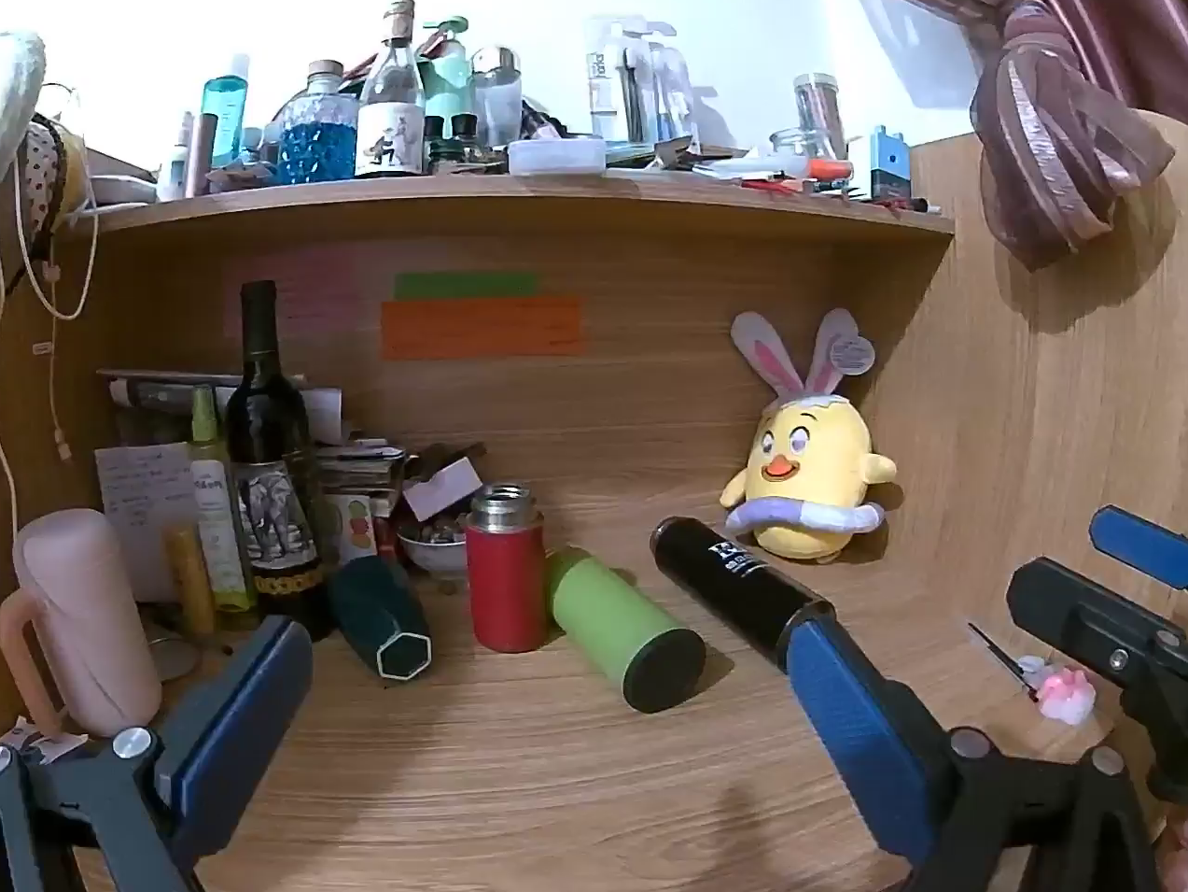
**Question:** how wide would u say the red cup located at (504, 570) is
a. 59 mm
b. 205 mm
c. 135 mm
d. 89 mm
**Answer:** a. 59 mm

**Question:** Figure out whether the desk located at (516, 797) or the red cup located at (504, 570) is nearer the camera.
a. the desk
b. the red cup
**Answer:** a. the desk

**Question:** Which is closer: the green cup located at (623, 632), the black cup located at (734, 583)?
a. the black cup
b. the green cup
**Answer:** b. the green cup

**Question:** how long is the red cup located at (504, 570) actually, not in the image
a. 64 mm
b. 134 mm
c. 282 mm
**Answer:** b. 134 mm

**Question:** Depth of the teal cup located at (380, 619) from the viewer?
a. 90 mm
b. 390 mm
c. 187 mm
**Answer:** b. 390 mm

